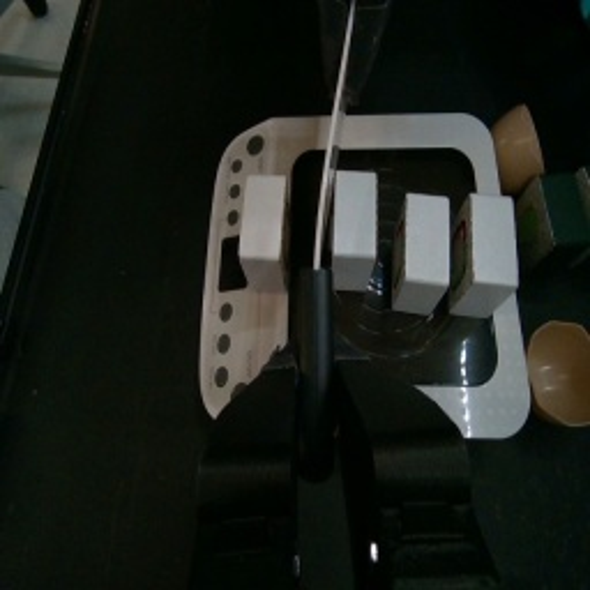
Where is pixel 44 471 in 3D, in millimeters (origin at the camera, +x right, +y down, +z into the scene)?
(-156, 83, 221)

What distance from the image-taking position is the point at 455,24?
0.31 meters

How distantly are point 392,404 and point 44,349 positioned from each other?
0.25 meters

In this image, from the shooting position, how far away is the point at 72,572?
0.669 ft

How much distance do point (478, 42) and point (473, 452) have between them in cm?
24.8

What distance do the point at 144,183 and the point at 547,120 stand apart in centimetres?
31.0

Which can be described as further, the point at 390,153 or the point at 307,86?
the point at 307,86

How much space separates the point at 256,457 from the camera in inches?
2.82

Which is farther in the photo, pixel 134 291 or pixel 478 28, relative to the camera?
pixel 478 28

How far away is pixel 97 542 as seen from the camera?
0.21 meters

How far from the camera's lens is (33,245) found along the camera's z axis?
27.0cm

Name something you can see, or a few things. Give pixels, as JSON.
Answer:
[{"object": "holder", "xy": [254, 346]}]

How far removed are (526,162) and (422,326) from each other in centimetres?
10.3

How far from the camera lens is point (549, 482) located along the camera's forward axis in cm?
20.4

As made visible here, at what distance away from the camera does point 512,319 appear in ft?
0.66

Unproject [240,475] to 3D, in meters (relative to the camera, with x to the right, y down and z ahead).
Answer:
(-0.011, 0.027, 0.071)

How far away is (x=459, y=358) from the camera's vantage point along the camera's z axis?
19.6cm

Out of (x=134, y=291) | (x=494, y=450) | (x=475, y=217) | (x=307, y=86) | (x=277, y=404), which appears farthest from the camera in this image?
(x=307, y=86)
